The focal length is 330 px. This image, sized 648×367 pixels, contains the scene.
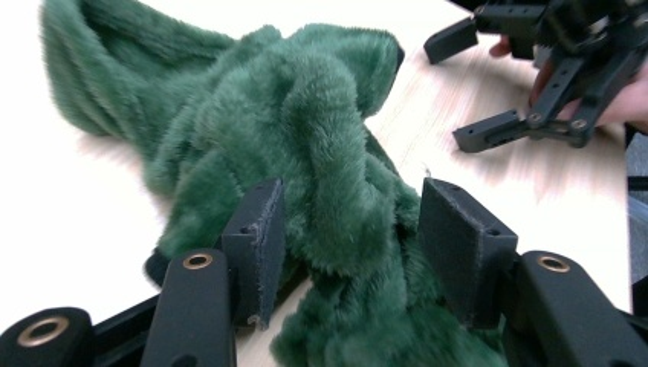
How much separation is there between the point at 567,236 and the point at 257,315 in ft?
0.76

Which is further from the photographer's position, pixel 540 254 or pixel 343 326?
pixel 343 326

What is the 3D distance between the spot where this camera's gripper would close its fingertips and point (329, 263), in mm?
26

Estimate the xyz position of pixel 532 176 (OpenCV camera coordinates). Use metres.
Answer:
(0.155, -0.005, 0.242)

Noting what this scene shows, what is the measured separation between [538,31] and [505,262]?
220 mm

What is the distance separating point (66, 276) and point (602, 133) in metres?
0.40

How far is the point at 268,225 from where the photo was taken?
80 mm

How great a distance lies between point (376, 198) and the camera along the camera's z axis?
11.9 centimetres

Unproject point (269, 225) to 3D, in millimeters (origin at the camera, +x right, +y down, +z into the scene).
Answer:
(-13, 11, 82)

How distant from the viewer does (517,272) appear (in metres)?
0.07

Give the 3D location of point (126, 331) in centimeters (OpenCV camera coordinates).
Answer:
(-3.7, 2.8, 6.2)

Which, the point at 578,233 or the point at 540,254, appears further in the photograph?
the point at 578,233

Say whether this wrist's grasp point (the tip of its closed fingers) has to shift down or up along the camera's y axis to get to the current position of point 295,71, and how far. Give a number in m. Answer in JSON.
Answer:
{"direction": "up", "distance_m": 0.049}

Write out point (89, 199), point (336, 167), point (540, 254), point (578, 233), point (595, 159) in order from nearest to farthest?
point (540, 254)
point (336, 167)
point (89, 199)
point (578, 233)
point (595, 159)

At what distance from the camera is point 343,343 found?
128 mm

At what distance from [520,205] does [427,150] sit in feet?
0.24

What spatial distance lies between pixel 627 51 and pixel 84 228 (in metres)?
0.30

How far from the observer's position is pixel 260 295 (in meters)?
0.07

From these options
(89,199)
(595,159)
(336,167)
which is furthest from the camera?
(595,159)

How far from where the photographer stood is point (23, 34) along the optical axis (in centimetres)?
20.8

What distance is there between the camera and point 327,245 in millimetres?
120

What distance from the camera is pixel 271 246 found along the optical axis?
3.25 inches

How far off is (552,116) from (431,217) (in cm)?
15.7

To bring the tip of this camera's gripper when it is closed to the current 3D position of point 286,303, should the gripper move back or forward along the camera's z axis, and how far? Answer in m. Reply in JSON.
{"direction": "forward", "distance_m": 0.046}

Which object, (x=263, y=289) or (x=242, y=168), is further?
(x=242, y=168)

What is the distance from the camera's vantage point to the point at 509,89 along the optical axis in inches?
11.53

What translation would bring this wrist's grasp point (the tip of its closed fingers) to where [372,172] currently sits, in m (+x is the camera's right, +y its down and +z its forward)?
(0.009, -0.011, 0.016)
